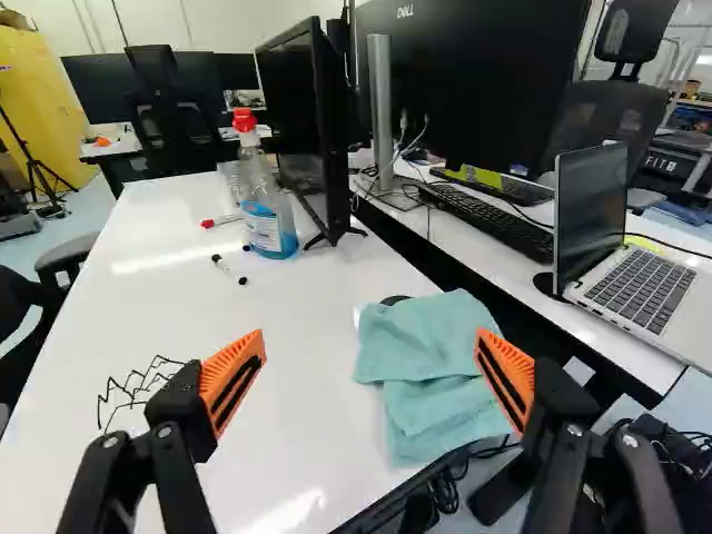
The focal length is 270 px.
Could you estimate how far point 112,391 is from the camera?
319 millimeters.
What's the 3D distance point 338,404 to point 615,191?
643 millimeters.
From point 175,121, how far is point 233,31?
4071 millimeters.
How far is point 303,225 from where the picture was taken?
691 millimeters.
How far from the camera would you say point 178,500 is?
83 millimeters.
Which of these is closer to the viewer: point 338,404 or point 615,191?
Point 338,404.
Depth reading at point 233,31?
3784 millimeters.
